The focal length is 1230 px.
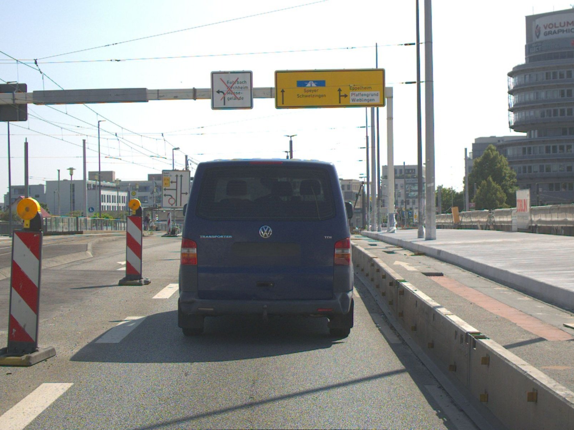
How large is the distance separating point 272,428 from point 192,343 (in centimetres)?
470

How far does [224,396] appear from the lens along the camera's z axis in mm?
9471

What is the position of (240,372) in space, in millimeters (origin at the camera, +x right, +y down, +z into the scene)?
(-407, 1380, 10812)

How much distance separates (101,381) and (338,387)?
6.49 feet

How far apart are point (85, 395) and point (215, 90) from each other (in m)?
56.4

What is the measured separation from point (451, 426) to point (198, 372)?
124 inches

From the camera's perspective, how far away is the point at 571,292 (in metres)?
18.5

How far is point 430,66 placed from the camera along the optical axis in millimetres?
47863

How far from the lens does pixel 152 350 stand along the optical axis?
12203 mm

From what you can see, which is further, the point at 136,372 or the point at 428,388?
the point at 136,372

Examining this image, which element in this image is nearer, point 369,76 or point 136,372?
point 136,372

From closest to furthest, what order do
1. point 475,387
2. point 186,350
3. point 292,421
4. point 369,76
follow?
point 292,421, point 475,387, point 186,350, point 369,76

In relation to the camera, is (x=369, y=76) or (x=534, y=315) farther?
(x=369, y=76)

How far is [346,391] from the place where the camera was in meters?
9.87

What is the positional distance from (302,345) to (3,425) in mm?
4972

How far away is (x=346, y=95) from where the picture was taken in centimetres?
6480

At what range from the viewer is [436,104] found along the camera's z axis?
43.8 m

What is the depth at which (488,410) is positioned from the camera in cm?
837

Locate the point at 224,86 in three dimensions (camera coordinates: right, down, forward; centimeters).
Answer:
(-329, -676, 6501)

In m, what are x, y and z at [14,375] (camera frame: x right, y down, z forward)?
(-2.37, 1.39, 10.66)

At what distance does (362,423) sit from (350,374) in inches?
91.8

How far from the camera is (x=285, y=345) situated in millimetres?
12728

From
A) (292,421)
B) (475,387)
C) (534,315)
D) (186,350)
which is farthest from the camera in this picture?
(534,315)
